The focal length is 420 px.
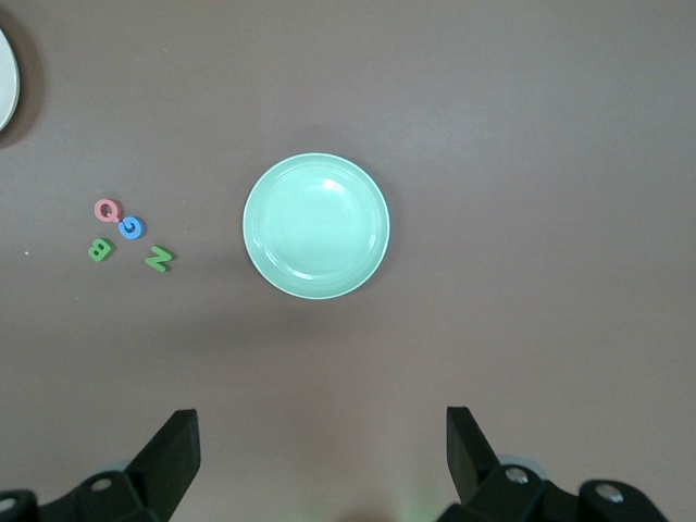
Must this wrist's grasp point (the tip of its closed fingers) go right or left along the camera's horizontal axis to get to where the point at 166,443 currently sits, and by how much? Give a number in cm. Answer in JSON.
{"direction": "left", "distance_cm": 4.4}

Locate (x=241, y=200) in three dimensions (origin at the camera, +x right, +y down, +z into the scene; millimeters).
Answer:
(-152, -87, 588)

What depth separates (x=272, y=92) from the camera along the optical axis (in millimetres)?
563

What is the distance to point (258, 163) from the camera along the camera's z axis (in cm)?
57.9

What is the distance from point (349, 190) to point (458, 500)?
515 millimetres

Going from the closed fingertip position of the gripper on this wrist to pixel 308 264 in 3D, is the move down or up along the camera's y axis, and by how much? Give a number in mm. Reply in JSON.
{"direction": "up", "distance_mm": 57}

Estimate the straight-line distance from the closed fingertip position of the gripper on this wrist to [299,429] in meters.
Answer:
0.530

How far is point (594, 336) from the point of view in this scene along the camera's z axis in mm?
616

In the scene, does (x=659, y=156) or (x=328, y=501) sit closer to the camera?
(x=659, y=156)

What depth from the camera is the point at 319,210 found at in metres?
0.586

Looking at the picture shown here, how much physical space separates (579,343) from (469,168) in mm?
307

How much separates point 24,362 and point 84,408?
0.113 metres

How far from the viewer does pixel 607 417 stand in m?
0.639

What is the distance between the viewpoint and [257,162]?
1.900 ft

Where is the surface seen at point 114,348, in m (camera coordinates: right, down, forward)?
(-0.357, 0.130, 0.632)

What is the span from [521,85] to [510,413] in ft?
1.558

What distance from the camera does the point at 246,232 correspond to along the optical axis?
568mm

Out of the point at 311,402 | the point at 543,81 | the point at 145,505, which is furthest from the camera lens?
the point at 311,402

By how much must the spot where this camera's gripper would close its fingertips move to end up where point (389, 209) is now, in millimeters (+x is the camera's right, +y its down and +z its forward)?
(66, -134, 424)

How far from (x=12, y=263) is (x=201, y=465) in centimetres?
41.7

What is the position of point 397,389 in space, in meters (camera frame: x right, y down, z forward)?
(0.071, 0.192, 0.636)

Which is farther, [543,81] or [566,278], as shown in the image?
[566,278]

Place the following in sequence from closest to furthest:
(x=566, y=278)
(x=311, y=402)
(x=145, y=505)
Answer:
(x=145, y=505), (x=566, y=278), (x=311, y=402)

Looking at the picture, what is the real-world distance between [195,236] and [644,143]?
634 mm

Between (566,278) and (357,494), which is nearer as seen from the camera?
(566,278)

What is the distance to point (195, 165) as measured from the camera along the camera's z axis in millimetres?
581

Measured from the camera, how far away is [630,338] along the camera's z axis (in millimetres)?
616
